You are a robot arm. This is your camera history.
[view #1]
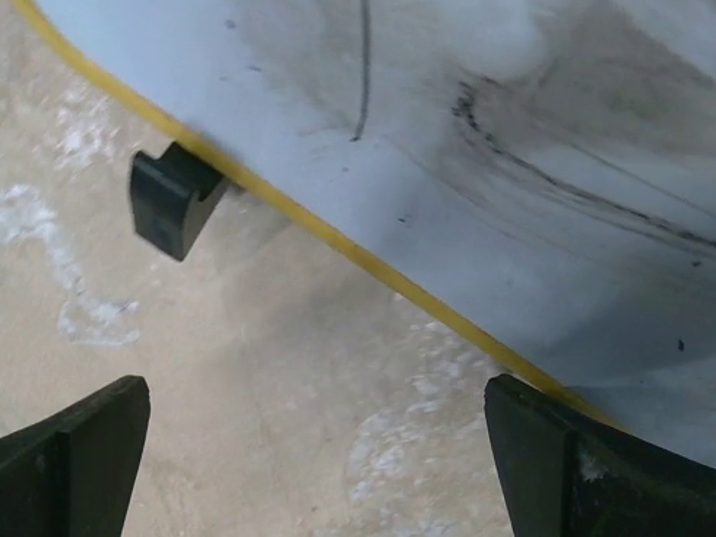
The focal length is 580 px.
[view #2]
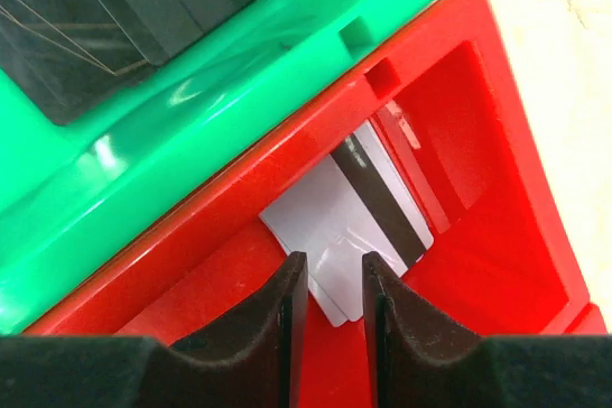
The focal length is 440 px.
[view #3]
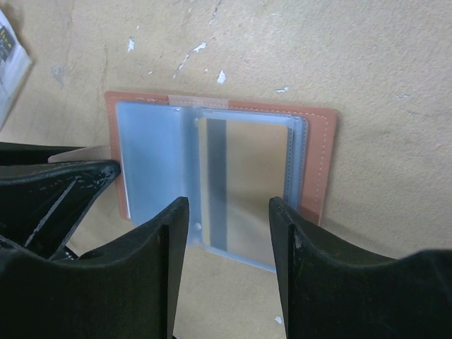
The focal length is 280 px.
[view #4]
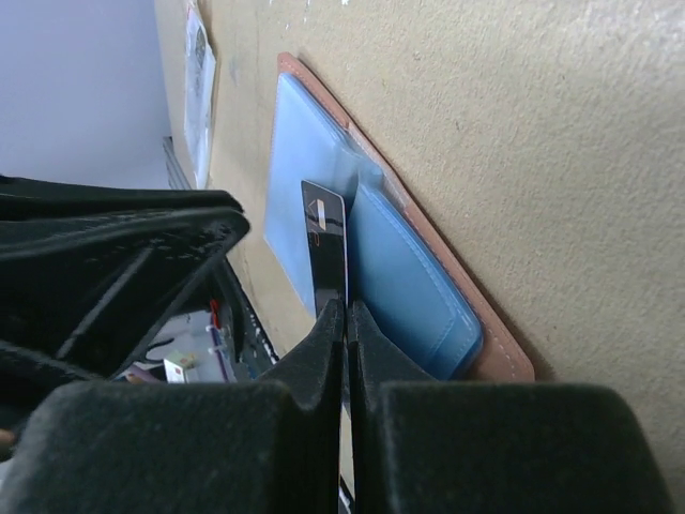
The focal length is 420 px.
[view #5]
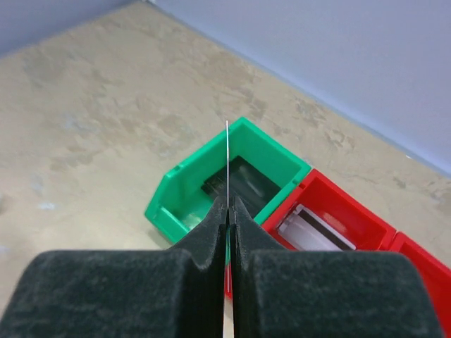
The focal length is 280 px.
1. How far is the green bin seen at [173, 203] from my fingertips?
Something like 22.9 centimetres.
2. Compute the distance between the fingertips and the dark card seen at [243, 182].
Around 26.2 centimetres to the dark card seen at [243, 182].
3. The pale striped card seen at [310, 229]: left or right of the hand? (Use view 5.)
Right, no doubt.
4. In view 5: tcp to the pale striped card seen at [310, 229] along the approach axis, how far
9.7 centimetres in the pointing direction.
